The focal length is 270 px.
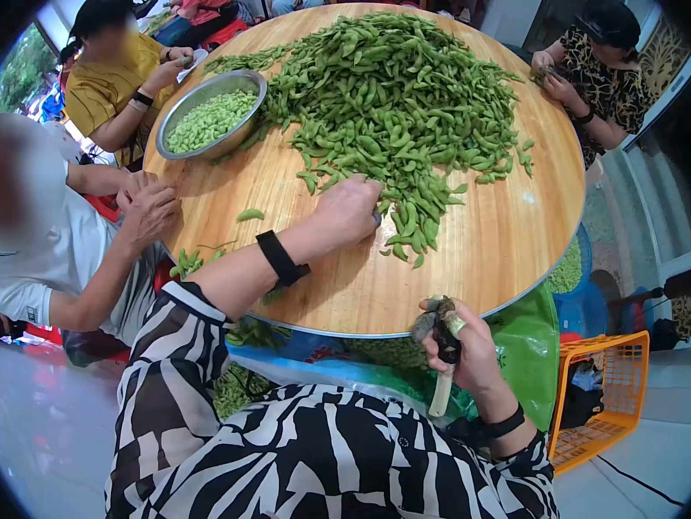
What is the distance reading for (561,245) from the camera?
371 millimetres

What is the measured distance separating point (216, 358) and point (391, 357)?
1.156 feet

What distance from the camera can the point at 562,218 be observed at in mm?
382

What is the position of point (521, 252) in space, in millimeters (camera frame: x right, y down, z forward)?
(296, -15, 375)

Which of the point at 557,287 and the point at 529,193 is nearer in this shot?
the point at 529,193

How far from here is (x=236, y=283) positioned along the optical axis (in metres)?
0.261

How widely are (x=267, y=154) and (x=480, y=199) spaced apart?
0.388m

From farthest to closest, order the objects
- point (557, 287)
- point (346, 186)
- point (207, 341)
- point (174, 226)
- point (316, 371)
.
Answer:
point (557, 287), point (174, 226), point (316, 371), point (346, 186), point (207, 341)

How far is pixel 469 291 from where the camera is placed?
0.363 metres

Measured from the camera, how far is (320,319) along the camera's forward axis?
363mm

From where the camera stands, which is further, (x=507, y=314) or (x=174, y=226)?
(x=507, y=314)

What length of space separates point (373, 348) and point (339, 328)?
7.60 inches

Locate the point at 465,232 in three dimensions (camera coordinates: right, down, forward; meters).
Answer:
(0.190, -0.045, 0.390)

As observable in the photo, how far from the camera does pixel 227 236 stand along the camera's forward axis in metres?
0.405

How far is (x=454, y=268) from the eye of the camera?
37.4cm

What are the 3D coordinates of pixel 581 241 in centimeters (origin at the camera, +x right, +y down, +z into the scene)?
(91.8, -8.4, 72.7)

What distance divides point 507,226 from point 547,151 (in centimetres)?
26.1

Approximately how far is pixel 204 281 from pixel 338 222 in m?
0.164

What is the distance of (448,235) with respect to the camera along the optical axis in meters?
0.388

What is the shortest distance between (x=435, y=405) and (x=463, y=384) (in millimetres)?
59

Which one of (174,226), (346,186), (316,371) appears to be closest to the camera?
(346,186)

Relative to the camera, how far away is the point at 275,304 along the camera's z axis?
373 millimetres

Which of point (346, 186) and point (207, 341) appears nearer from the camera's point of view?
point (207, 341)
